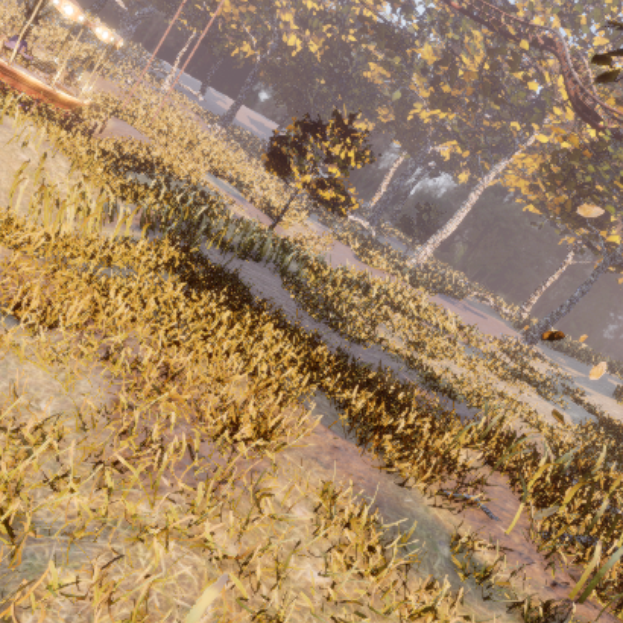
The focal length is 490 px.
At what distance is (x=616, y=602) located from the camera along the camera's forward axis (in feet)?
20.7

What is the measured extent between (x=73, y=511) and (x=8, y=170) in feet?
44.6

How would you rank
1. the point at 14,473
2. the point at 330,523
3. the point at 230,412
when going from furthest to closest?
the point at 230,412 → the point at 330,523 → the point at 14,473

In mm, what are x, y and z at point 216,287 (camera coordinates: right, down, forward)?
(-2120, -539, 10817)

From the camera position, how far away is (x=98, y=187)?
56.6 feet

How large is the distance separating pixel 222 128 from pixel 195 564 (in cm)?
7701

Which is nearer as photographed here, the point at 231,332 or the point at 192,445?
the point at 192,445

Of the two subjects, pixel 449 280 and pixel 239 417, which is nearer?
pixel 239 417

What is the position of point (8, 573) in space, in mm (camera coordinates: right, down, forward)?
(-2102, 1811, 3437)

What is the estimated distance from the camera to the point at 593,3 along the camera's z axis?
39488mm

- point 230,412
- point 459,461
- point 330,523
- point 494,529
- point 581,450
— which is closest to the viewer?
point 330,523

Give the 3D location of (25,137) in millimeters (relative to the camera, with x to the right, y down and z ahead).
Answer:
(-9979, -6076, 16634)

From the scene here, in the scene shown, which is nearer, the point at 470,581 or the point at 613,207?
the point at 470,581

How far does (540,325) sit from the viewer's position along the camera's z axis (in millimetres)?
30703

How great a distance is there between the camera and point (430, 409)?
10.6 m

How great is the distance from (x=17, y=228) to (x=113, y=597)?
26.5ft

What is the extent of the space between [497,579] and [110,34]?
2690 cm

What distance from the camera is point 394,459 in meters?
7.81

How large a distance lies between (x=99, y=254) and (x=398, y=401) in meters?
6.80

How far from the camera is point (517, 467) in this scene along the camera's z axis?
9058 millimetres

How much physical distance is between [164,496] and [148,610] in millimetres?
935

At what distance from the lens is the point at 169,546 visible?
4.27 m

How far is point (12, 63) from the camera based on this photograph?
2129cm
